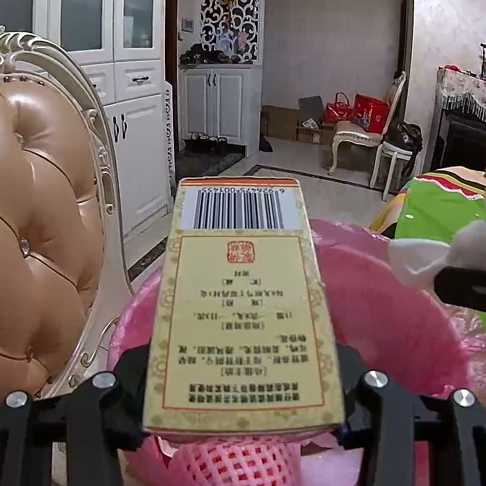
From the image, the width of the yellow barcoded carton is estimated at 2.0 inches.
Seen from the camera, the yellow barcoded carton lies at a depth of 3.1 inches.
